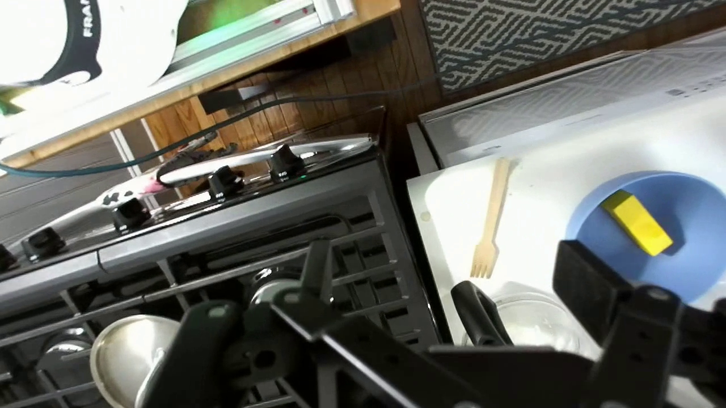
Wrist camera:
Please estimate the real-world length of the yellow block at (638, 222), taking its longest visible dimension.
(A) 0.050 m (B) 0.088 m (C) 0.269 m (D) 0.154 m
B
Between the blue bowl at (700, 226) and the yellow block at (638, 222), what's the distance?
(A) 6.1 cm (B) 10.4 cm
A
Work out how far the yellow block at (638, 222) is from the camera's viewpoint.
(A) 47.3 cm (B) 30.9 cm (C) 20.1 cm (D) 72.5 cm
A
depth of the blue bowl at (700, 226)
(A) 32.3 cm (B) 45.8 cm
B
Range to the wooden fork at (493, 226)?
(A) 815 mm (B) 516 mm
B
